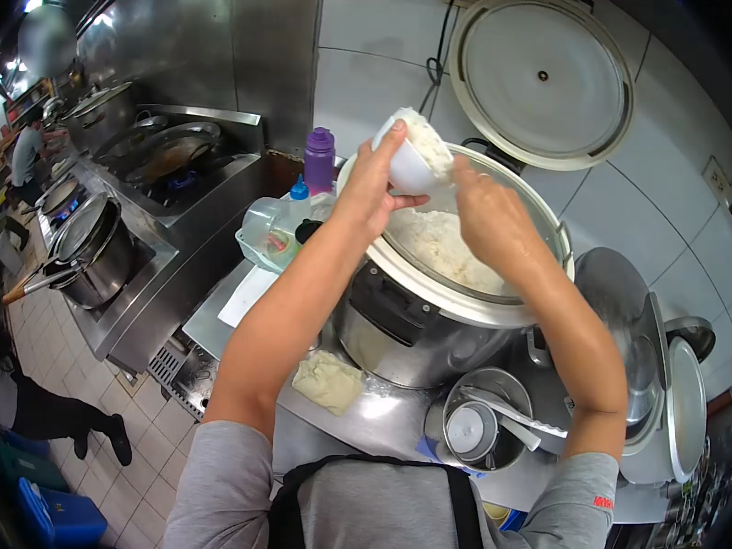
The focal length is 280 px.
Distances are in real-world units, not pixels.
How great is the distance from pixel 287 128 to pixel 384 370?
766 mm

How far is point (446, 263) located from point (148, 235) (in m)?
0.907

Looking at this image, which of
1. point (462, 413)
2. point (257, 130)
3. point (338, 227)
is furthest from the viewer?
point (257, 130)

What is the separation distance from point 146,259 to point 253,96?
0.628 m

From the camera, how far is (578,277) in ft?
1.360

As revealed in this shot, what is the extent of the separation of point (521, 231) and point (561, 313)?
79 millimetres

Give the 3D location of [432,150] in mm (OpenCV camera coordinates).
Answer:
(70, -131, 270)

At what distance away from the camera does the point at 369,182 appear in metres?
0.255

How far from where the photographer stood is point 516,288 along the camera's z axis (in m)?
0.223

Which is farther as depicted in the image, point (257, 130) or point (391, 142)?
point (257, 130)

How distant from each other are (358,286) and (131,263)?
31.94 inches

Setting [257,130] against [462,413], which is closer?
[462,413]

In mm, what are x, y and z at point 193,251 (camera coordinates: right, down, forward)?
(-544, -80, 766)

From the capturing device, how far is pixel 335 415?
486 millimetres

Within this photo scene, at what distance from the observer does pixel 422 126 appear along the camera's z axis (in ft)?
0.884

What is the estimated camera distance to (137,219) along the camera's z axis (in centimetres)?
75.3

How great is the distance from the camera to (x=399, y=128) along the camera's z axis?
25.6cm

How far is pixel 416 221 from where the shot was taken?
1.569ft

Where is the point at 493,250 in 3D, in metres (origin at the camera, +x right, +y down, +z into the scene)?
(0.110, -0.022, 0.225)

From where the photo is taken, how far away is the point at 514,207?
22.1cm

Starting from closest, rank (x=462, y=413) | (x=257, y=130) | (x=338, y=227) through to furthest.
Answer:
(x=338, y=227)
(x=462, y=413)
(x=257, y=130)

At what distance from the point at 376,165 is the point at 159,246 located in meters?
0.819
